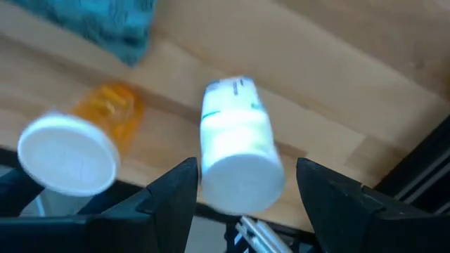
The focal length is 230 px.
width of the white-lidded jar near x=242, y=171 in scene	0.04 m.
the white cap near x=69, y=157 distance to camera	0.11 m.
